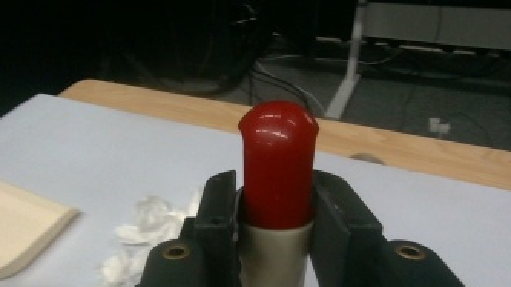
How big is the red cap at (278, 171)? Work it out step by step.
True size ≈ 3.3 cm
Opposite edges: (278, 102), (278, 229)
Size in the image = 229 − 102 = 127 px
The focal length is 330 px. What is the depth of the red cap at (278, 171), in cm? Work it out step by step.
Depth = focal length × true size / size in the image = 330 × 3.3 / 127 = 8.6 cm
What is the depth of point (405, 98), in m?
1.60
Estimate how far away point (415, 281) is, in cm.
6.1
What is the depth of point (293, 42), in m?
1.81
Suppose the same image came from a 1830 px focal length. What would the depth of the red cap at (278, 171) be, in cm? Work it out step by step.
Depth = focal length × true size / size in the image = 1830 × 3.3 / 127 = 47.6 cm
